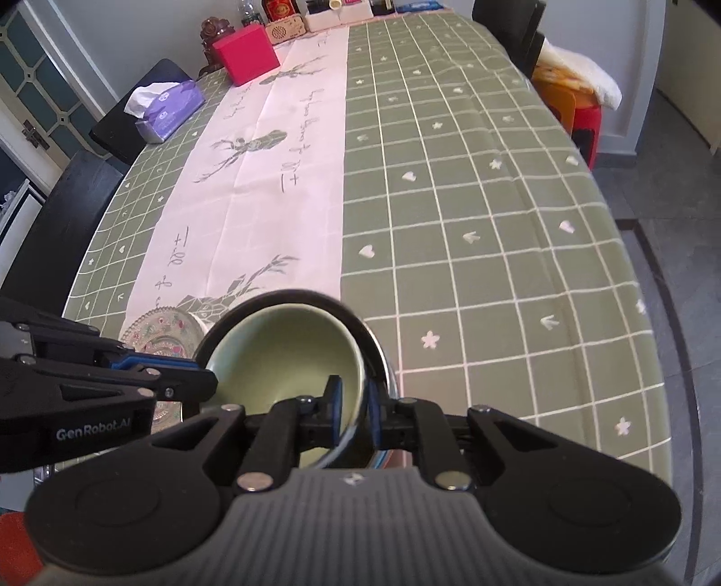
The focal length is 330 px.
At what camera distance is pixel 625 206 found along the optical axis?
1.04m

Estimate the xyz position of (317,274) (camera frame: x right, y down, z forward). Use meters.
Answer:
(-0.035, -0.028, 0.315)

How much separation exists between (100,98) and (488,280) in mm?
1545

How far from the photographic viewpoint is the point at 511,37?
437 millimetres

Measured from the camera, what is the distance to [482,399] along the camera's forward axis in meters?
0.23

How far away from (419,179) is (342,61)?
43.1 centimetres

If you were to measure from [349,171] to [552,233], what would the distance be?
0.23 metres

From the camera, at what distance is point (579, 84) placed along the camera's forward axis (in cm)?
59.7

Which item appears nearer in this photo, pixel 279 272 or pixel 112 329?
pixel 279 272

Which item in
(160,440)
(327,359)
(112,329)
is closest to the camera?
(160,440)

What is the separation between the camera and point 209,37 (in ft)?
2.27

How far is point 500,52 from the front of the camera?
44.9 cm

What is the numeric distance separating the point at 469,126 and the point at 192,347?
404 millimetres

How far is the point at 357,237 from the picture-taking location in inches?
12.78

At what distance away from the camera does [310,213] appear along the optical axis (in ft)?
1.17

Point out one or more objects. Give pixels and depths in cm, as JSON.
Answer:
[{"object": "long desk", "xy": [495, 235], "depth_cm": 28.8}]

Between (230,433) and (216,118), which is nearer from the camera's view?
(230,433)

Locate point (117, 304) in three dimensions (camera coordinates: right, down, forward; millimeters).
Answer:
(-326, 2, 382)
